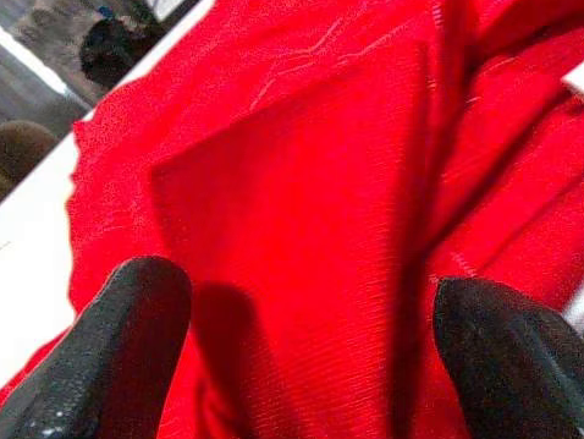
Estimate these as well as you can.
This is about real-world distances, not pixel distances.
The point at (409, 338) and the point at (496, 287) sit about 23 mm from each other.
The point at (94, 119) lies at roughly 503 mm from the camera.
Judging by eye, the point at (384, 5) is 243 mm from the camera.
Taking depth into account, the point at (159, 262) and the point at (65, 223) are 329 mm apart.
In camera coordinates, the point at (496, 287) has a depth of 89 mm.
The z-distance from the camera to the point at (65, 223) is 386 mm.
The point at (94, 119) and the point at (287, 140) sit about 445 mm from each other.
